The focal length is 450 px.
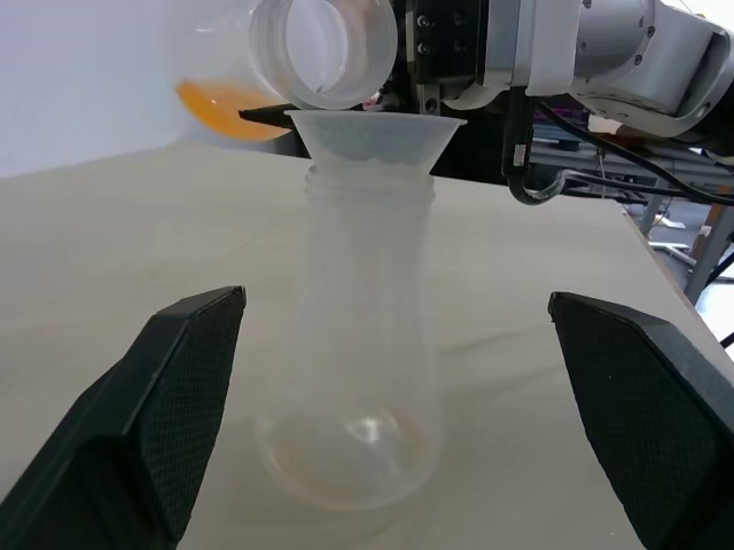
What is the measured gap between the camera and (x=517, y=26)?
162 mm

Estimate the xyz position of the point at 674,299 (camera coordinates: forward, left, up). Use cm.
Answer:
(41.2, -28.4, -2.1)

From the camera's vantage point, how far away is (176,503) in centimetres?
6.6

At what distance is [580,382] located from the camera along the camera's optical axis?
88mm

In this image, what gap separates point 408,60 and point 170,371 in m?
0.156

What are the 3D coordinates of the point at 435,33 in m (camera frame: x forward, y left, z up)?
(0.169, -0.026, 0.092)

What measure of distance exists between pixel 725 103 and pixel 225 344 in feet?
0.923

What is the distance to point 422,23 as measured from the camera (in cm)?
16.6

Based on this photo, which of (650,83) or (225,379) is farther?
(650,83)

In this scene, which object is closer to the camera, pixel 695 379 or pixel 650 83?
pixel 695 379

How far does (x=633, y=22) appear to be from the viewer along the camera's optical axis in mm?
199

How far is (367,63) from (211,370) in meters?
0.136

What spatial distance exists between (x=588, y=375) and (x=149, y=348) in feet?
0.251

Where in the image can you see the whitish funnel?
[373,138]

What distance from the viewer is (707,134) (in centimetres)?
25.1

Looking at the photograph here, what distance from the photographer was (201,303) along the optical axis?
8.1 centimetres

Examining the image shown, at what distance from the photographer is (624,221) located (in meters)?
0.620

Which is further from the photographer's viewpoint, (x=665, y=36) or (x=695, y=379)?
(x=665, y=36)

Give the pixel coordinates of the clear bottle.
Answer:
(366,344)

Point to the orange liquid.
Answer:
(224, 109)
